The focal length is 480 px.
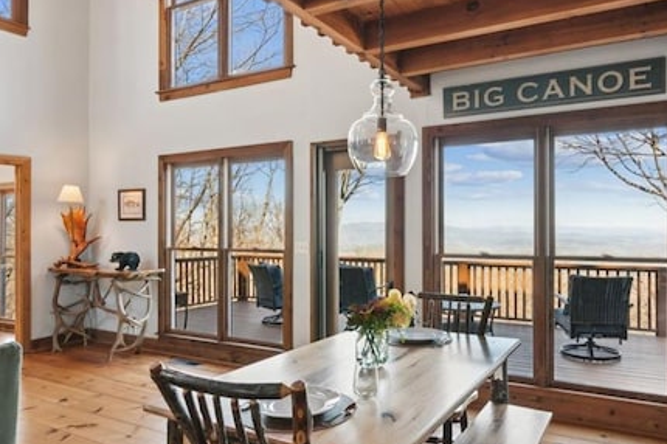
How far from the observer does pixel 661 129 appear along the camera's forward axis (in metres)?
3.08

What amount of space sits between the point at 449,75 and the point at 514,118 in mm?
628

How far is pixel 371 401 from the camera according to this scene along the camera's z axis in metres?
1.64

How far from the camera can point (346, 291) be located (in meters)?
4.57

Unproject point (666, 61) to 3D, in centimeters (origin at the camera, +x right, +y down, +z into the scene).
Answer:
(219, -106, 298)

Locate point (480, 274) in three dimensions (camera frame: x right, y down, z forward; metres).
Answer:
(1.25, 0.44, 4.00)

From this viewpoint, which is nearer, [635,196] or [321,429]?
[321,429]

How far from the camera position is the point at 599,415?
10.3 feet

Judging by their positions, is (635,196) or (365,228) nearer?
(635,196)

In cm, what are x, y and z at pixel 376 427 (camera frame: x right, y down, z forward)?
(13, 61, 142)

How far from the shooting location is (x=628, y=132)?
319 cm

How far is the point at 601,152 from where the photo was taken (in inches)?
130

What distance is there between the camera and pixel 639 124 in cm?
314

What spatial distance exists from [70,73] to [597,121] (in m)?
5.92

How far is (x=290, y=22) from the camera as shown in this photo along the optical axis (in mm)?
4734

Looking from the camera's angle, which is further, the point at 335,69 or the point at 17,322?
the point at 17,322

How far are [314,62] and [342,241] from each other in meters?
1.70

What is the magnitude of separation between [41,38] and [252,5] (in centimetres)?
258

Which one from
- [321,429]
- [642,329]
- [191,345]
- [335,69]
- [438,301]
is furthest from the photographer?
[191,345]

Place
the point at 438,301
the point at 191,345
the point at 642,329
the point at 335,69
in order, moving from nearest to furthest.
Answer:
the point at 438,301
the point at 642,329
the point at 335,69
the point at 191,345

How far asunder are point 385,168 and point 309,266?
2264mm

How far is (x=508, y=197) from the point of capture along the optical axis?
11.9 feet

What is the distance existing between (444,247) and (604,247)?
3.92 ft
